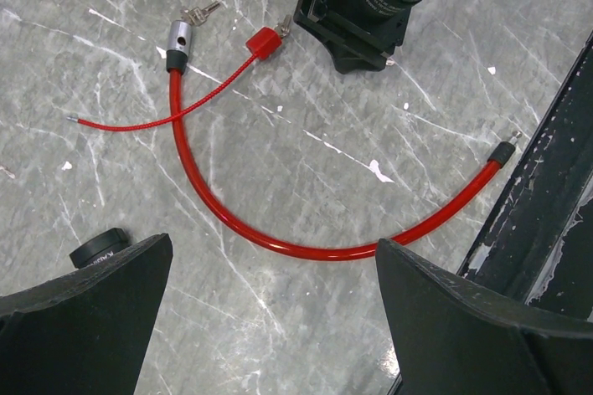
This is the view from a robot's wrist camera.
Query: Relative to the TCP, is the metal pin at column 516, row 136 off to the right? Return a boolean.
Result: true
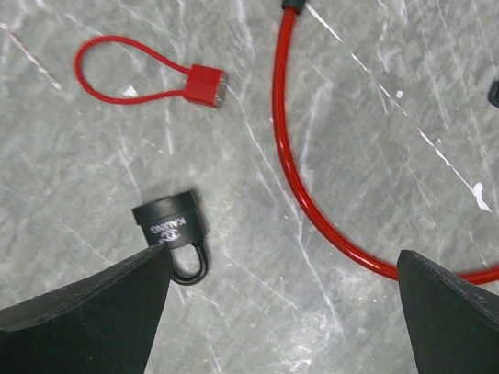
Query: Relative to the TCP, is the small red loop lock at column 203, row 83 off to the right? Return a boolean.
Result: false
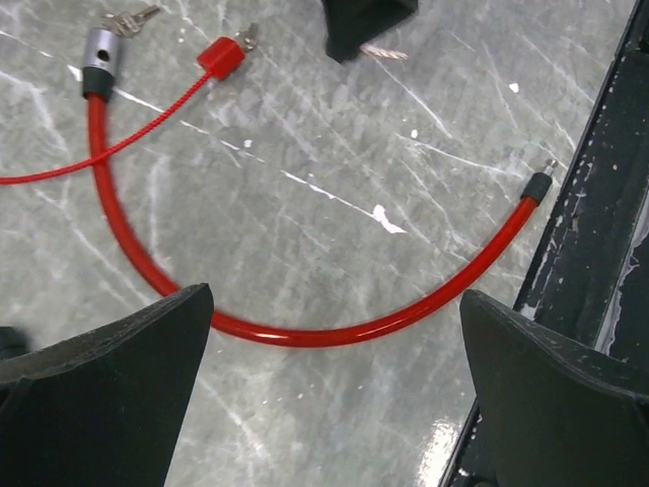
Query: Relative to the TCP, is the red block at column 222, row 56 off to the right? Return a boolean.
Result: false
